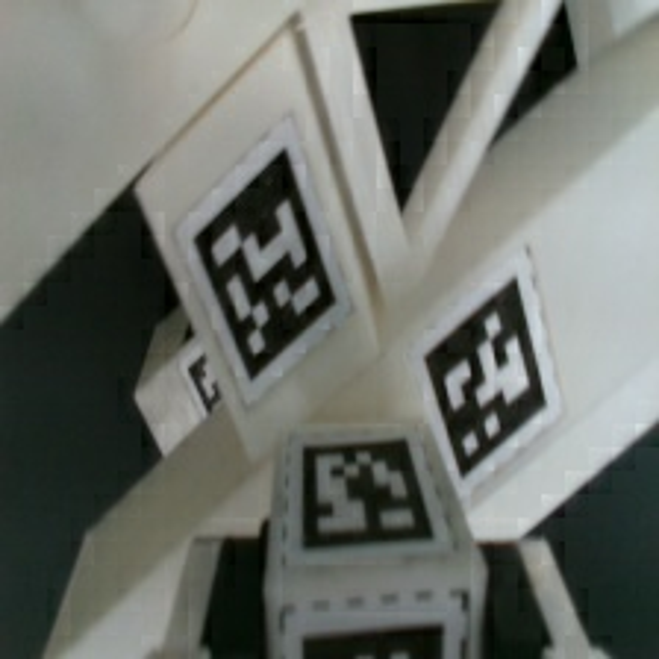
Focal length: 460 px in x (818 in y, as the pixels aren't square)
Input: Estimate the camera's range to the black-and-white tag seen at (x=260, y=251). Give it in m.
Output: The black-and-white tag seen at (x=260, y=251) appears at a camera distance of 0.094 m.
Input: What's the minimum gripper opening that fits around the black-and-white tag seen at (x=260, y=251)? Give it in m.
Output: The width of the black-and-white tag seen at (x=260, y=251) is 0.026 m.
